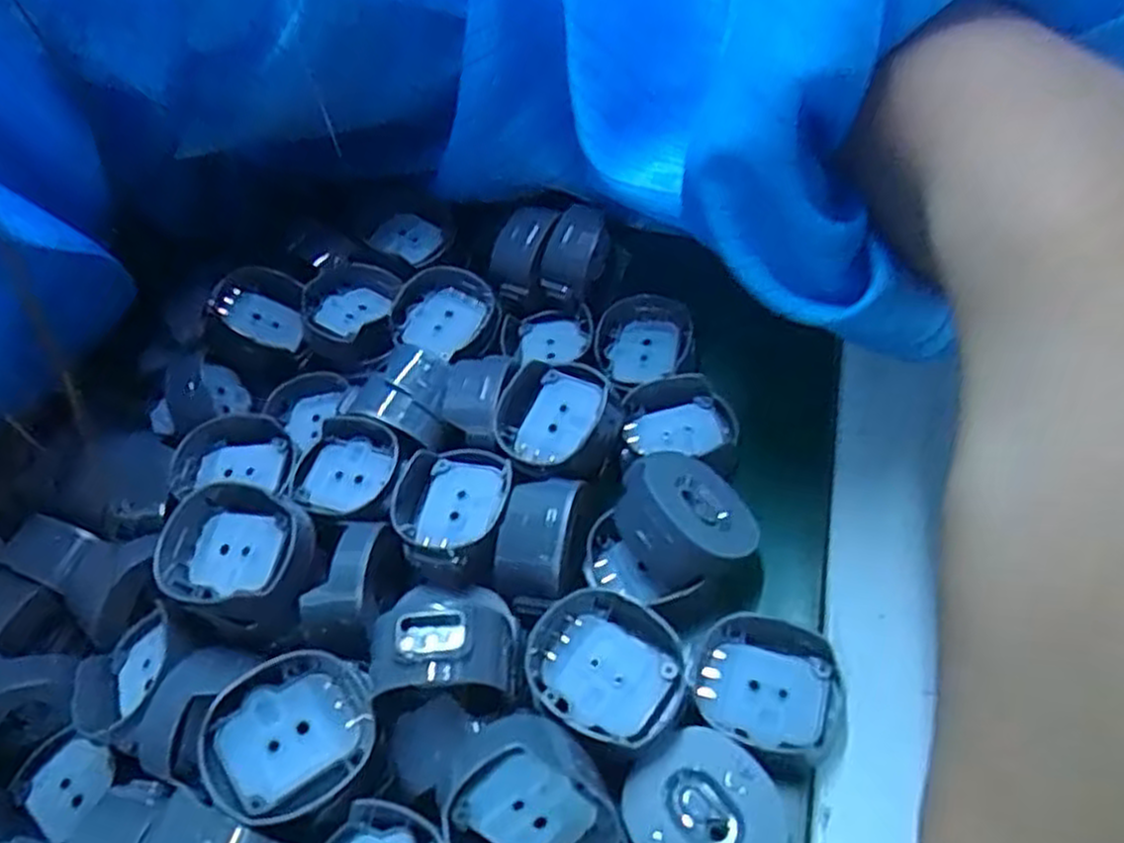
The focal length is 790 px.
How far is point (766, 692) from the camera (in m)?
0.14
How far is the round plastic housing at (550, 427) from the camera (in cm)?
18.2
